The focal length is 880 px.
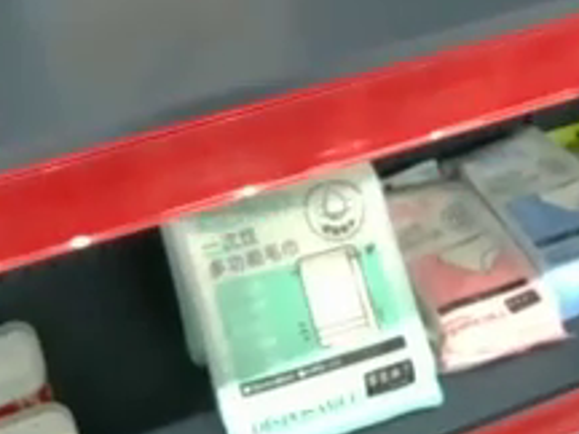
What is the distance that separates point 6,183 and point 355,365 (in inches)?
16.41

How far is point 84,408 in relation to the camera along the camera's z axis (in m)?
0.749

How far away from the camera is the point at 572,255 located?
2.597 feet

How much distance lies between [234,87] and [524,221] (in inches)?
20.11

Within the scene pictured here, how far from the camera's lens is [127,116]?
358 mm

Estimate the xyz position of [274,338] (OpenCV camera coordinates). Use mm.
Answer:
(-14, 95, 697)

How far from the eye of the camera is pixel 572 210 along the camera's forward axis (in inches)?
32.58

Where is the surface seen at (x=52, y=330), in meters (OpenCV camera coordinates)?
(-0.214, 0.102, 0.792)

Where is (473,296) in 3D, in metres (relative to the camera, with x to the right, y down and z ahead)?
(0.153, 0.067, 0.765)

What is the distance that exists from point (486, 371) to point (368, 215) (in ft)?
0.539

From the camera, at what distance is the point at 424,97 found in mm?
397

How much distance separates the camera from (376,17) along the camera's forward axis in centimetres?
40.2

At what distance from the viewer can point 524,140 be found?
2.954 feet

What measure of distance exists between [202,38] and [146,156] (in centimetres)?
6.9

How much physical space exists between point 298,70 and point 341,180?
355 mm

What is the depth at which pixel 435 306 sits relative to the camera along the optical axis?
0.760 metres

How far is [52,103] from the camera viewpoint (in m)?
0.367
